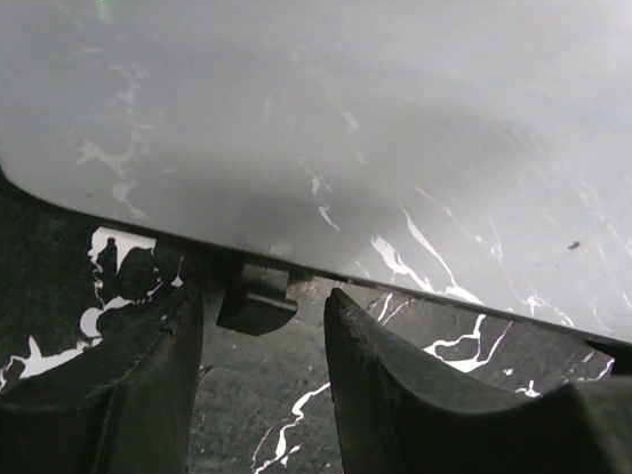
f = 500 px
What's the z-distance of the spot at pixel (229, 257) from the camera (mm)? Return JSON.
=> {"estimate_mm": 147}
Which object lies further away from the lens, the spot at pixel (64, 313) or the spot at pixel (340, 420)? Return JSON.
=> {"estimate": "spot at pixel (64, 313)"}
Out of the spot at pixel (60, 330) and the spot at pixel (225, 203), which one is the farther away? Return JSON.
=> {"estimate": "spot at pixel (60, 330)"}
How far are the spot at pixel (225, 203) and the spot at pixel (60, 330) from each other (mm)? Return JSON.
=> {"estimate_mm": 75}
